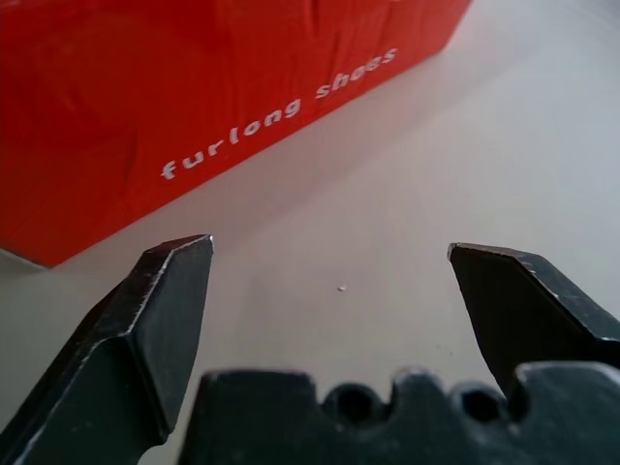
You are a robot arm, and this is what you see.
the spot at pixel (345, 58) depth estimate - 166 millimetres
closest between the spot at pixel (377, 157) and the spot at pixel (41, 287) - the spot at pixel (41, 287)
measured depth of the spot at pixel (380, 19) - 161 millimetres
